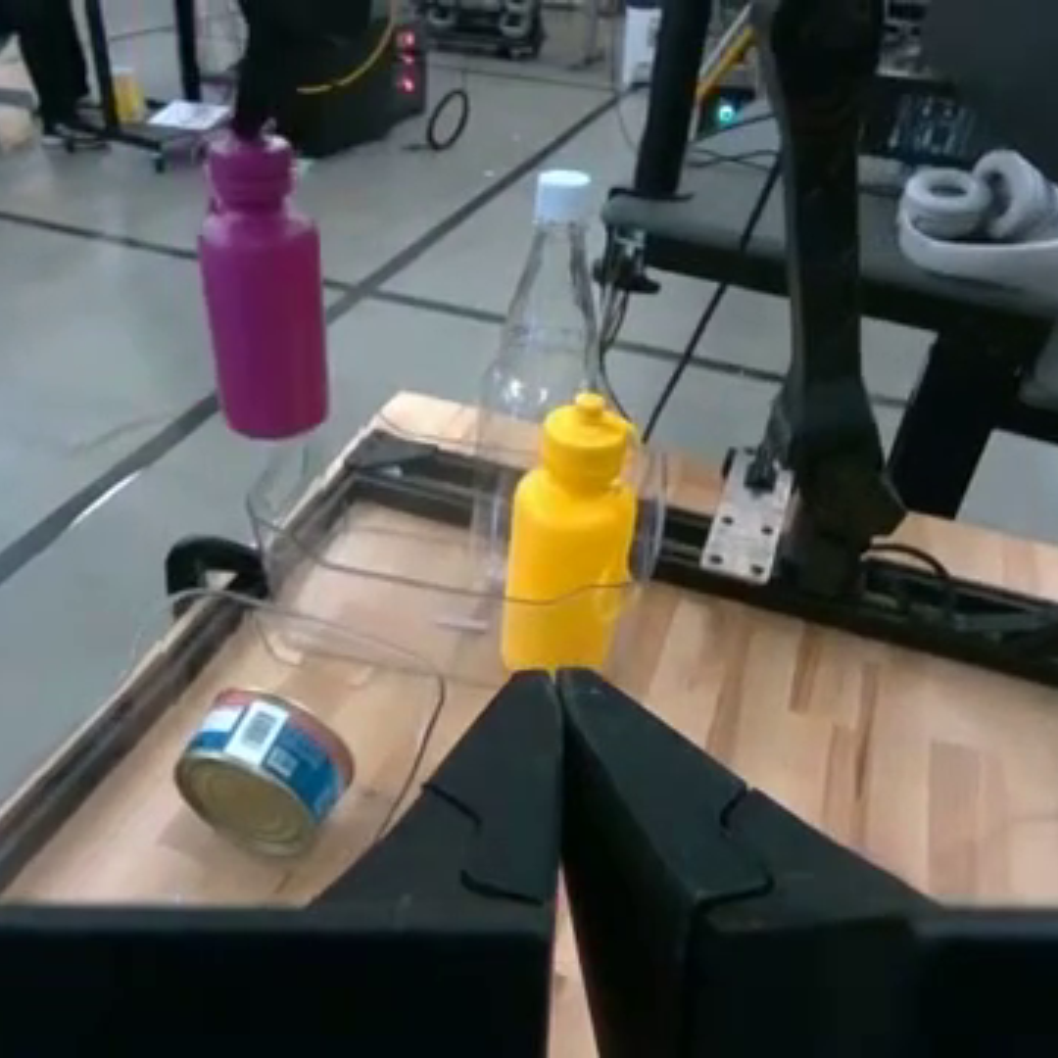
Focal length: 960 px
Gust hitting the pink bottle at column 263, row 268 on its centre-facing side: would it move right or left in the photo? left
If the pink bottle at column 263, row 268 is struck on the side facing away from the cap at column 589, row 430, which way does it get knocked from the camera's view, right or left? right
